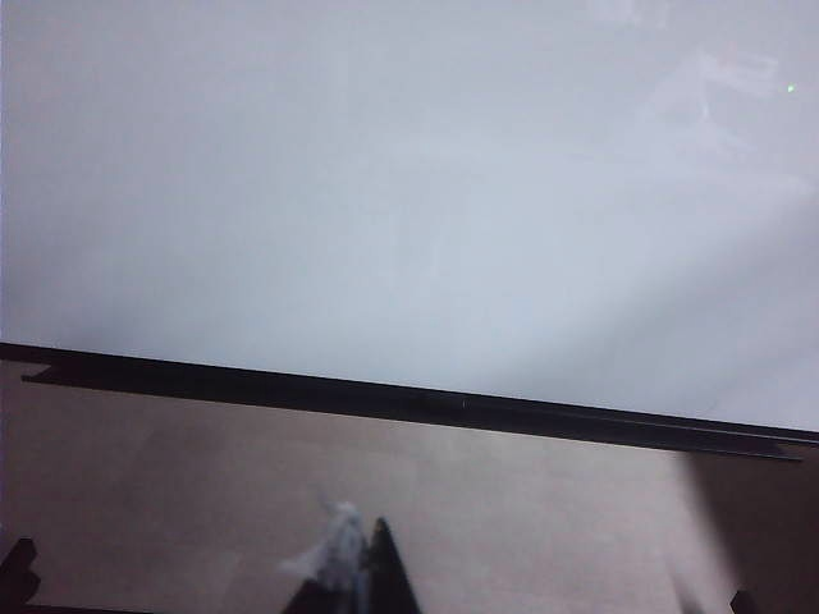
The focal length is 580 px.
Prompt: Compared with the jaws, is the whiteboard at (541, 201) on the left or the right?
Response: Right

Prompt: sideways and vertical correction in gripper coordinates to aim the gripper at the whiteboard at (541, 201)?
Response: Right 8.9 centimetres, then down 4.9 centimetres

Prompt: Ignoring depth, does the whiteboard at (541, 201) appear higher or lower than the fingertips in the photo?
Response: Higher

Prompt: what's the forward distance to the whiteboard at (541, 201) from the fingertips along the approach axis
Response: 31.8 centimetres

